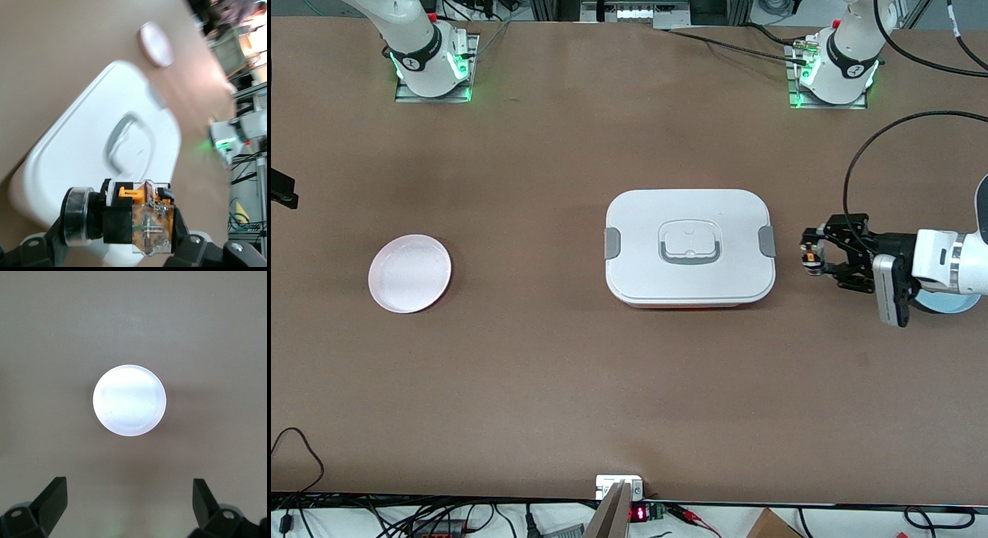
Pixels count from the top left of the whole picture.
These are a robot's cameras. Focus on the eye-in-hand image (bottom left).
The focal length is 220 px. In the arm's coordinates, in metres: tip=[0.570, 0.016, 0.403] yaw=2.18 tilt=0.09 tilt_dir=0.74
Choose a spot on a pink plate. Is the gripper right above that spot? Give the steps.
Pink plate: pixel (129, 400)
Going straight down, the gripper lands at: (138, 397)
Error right in the image ≈ -0.024 m
Error up in the image ≈ -0.008 m
Image right, in the arm's axes = (cos(yaw), sin(yaw)) = (cos(2.18), sin(2.18)) = (-0.572, 0.820)
Image up, in the arm's axes = (-sin(yaw), cos(yaw)) = (-0.820, -0.572)
Move = error right × image right + error up × image up = -0.024 × (-0.572, 0.820) + (-0.008) × (-0.820, -0.572) = (0.020, -0.015) m
New position = tip + move = (0.570, 0.016) + (0.020, -0.015) = (0.590, 0.001) m
Distance to move = √(0.020² + (-0.015)²) = 0.025 m
Lined up (within 0.02 m)? 0.025 ≥ 0.02, so no
